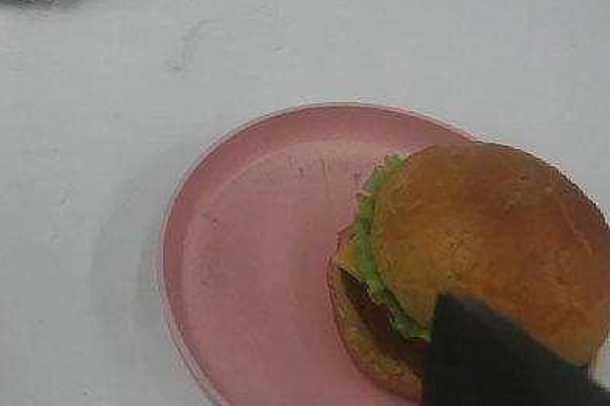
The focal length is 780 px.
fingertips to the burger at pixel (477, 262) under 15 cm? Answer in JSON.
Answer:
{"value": false}
